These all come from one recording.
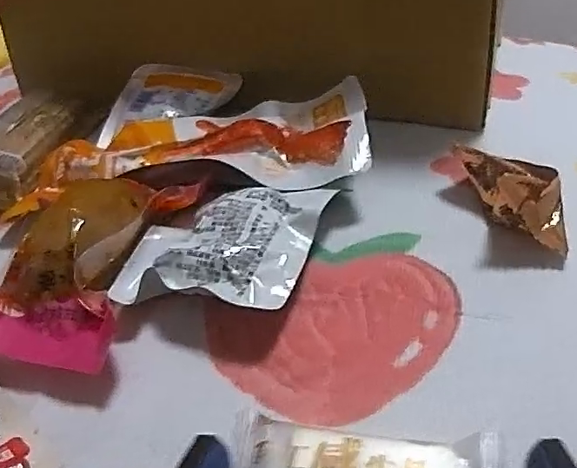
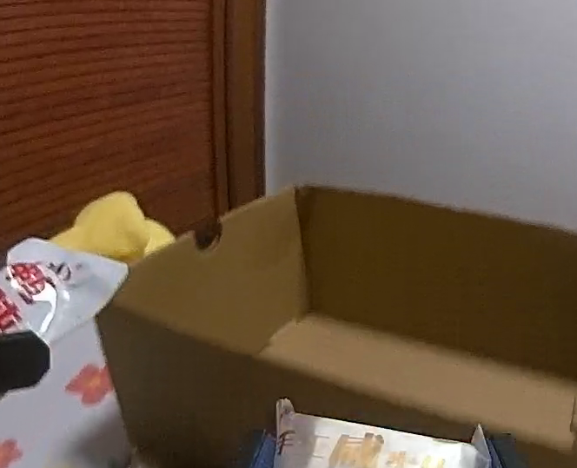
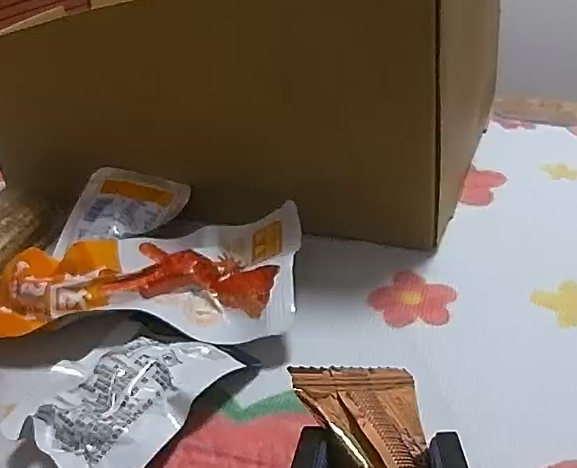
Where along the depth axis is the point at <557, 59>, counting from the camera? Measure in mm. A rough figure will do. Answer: 1773
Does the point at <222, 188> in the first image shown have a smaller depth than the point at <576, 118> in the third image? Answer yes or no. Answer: Yes.
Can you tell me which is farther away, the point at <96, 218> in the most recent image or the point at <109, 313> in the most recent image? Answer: point at <96, 218> in the most recent image
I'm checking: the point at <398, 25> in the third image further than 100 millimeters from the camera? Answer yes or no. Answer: Yes.
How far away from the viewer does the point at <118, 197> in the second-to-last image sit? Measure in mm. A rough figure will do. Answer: 819
